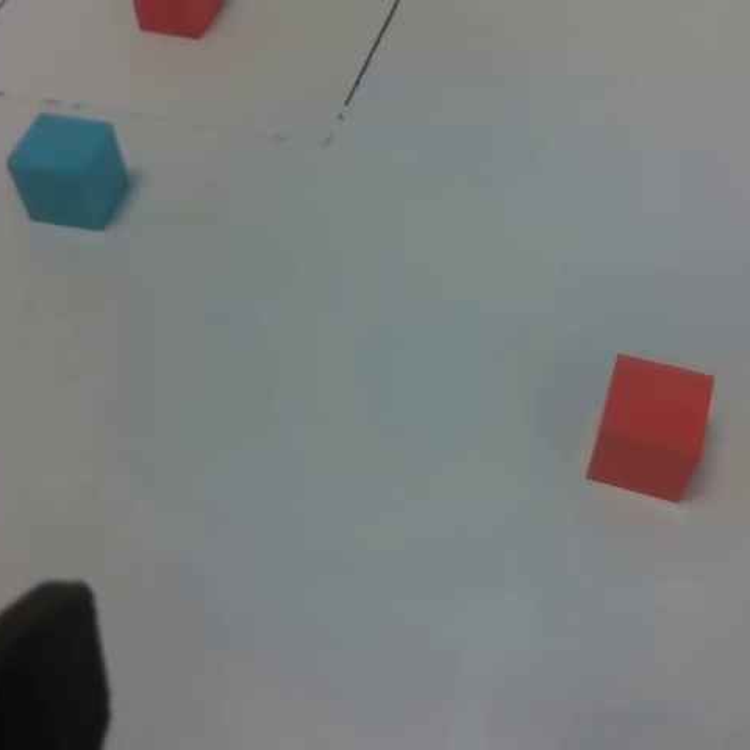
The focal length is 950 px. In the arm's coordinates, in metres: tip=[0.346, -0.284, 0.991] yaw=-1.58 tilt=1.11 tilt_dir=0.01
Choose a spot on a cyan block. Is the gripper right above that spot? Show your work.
Cyan block: at (66, 164)
Where the gripper would land: below the picture
Error right in the picture ≈ -0.171 m
Error up in the picture ≈ 0.346 m
Picture right, in the arm's axes = (cos(yaw), sin(yaw)) = (cos(-1.58), sin(-1.58)) = (-0.009, -1.000)
Picture up, in the arm's axes = (-sin(yaw), cos(yaw)) = (1.000, -0.009)
Move = error right · picture right + error up · picture up = -0.171 · (-0.009, -1.000) + 0.346 · (1.000, -0.009) = (0.348, 0.168) m
Goal = tip + move = (0.346, -0.284) + (0.348, 0.168) = (0.694, -0.116) m
Length of the move = √(0.348² + 0.168²) = 0.386 m
Lined up (within 0.02 m)? 0.386 ≥ 0.02, so no
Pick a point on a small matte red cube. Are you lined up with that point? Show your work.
Small matte red cube: at (652, 430)
Where the gripper would land: below the picture
Error right in the picture ≈ 0.096 m
Error up in the picture ≈ 0.179 m
Picture right, in the arm's axes = (cos(yaw), sin(yaw)) = (cos(-1.58), sin(-1.58)) = (-0.009, -1.000)
Picture up, in the arm's axes = (-sin(yaw), cos(yaw)) = (1.000, -0.009)
Move = error right · picture right + error up · picture up = 0.096 · (-0.009, -1.000) + 0.179 · (1.000, -0.009) = (0.178, -0.098) m
Goal = tip + move = (0.346, -0.284) + (0.178, -0.098) = (0.524, -0.382) m
Length of the move = √(0.178² + (-0.098)²) = 0.203 m
Lined up (within 0.02 m)? 0.203 ≥ 0.02, so no
